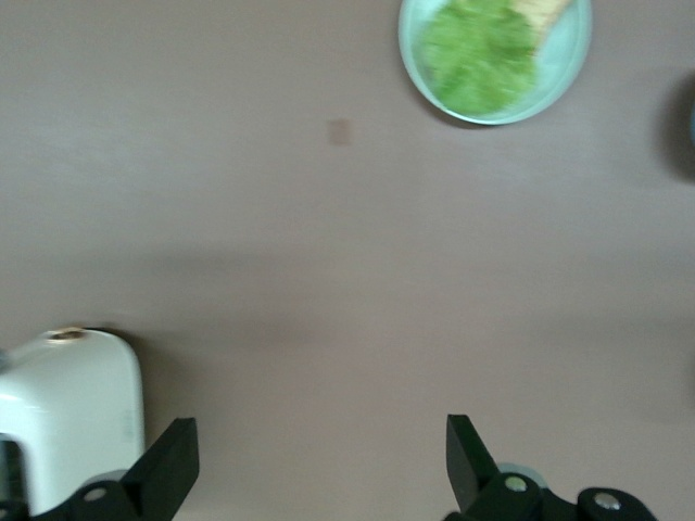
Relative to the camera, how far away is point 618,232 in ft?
1.665

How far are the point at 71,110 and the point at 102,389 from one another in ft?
1.106

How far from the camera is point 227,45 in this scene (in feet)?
1.603

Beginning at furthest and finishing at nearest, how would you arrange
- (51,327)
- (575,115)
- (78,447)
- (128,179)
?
(51,327) > (128,179) > (575,115) > (78,447)

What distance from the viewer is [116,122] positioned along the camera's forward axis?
1.667ft

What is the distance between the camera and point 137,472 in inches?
4.52

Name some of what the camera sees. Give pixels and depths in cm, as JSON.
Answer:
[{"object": "toaster", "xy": [65, 419], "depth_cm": 42.5}]

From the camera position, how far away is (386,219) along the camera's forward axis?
1.692 ft

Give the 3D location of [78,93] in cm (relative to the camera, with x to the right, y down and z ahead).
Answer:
(-32.9, -20.7, 50.4)

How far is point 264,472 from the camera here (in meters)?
0.582

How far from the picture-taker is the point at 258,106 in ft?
1.636

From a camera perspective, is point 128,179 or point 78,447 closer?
point 78,447

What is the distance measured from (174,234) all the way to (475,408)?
1.473 feet

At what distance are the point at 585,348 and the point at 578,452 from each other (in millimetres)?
145

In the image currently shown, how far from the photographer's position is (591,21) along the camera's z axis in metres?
0.469

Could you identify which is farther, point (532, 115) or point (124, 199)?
point (124, 199)

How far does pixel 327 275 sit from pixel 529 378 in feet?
0.964

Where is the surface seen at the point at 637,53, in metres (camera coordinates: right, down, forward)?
(0.325, -0.240, 0.472)
